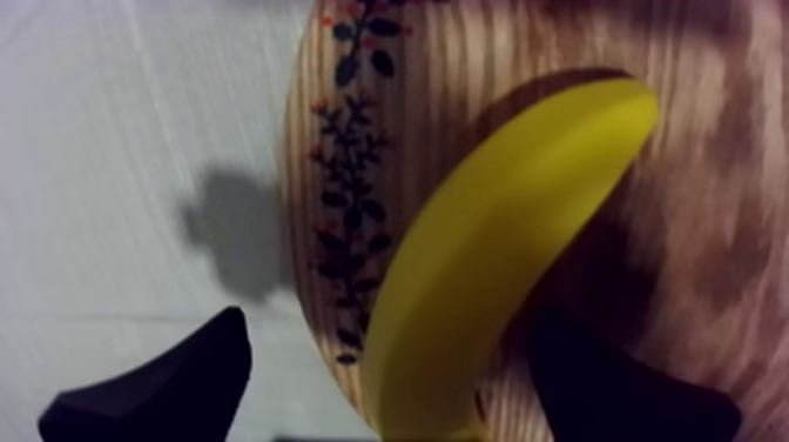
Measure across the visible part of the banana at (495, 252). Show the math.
Real size ~ 3.2 cm
Opposite edges: (422, 212), (540, 277)
Size in pixels = sqrt((540 - 422)**2 + (277 - 212)**2) = 135 px
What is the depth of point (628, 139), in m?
0.09
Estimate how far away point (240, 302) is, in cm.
17.4
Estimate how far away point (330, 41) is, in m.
0.11
